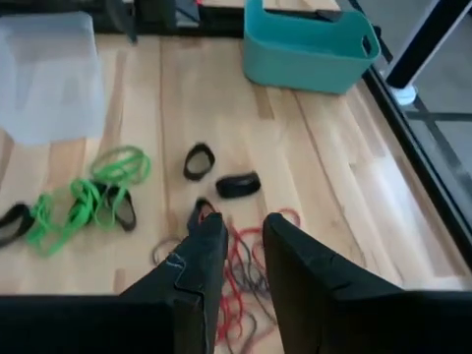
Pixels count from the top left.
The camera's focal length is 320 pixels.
Input: how far ahead along the gripper direction is the teal basket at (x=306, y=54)
Output: 14.9 in in the pointing direction.
Input: How far left or right of the fingertips is the teal basket?
Output: 4.3 in to the right.
Input: Does the robot need to move its hand up or down, as its camera sees things, to point at the teal basket?
Output: Up, in the camera frame.
